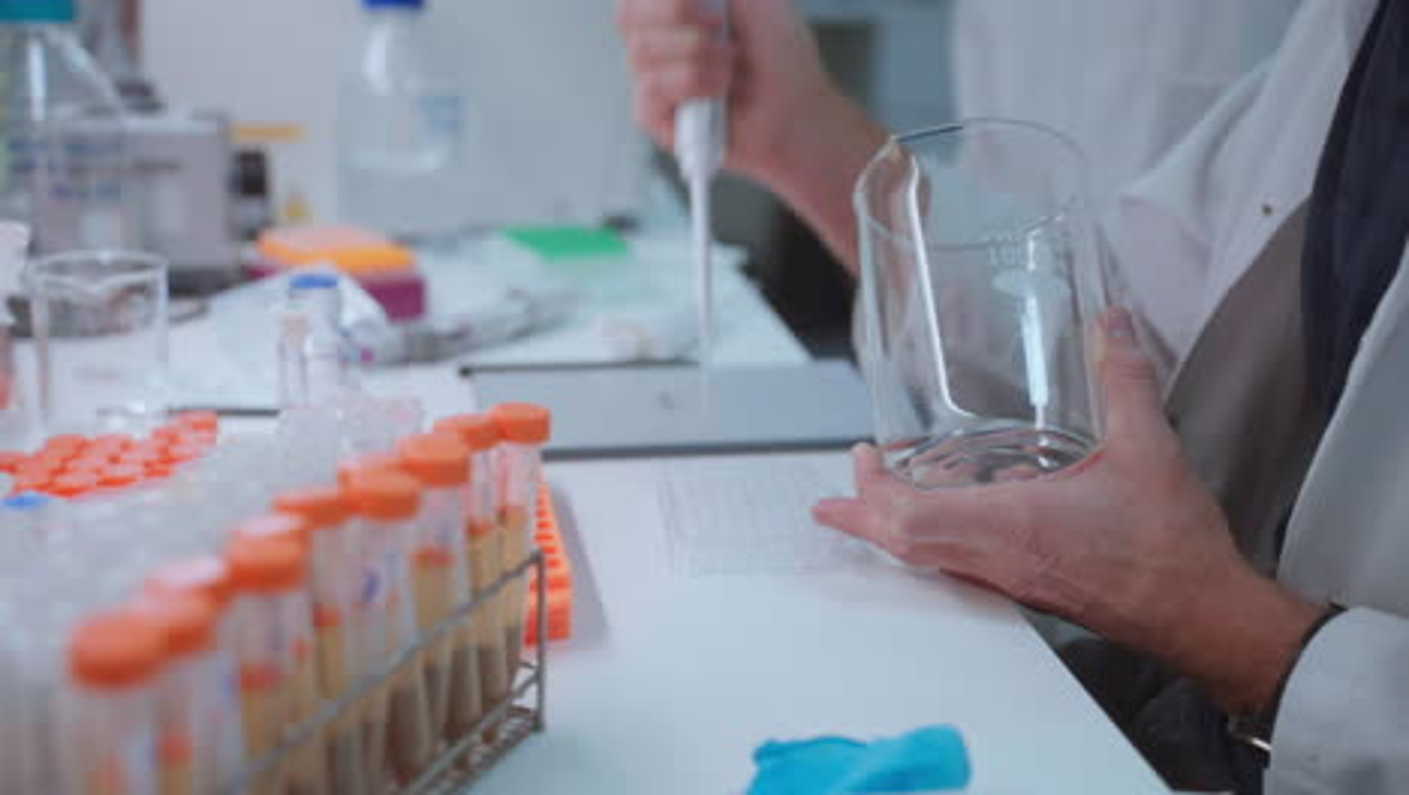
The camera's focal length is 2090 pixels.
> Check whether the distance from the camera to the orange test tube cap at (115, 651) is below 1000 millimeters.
yes
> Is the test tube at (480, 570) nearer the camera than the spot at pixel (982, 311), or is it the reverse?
the test tube at (480, 570)
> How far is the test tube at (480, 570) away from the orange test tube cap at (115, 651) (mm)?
180 millimeters
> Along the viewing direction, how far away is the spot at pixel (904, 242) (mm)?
1005 millimeters
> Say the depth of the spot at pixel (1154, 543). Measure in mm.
931 millimeters
